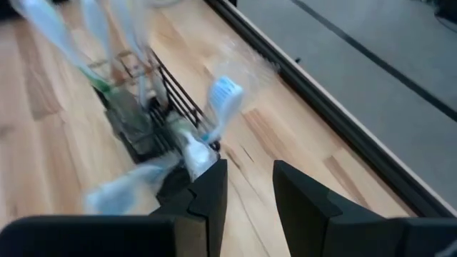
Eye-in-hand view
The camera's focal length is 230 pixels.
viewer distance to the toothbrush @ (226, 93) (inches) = 5
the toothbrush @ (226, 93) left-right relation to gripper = left
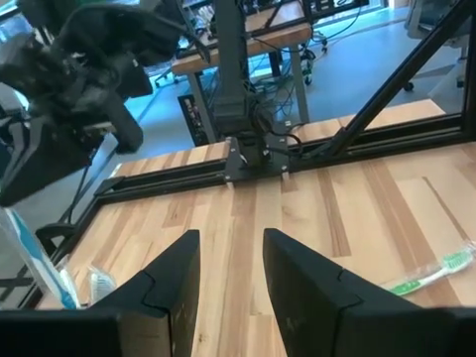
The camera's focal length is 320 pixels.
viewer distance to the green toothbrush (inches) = 14
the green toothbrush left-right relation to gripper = right
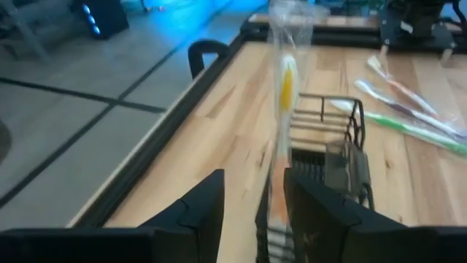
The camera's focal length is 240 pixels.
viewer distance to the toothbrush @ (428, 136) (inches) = 12
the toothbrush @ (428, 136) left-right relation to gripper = right
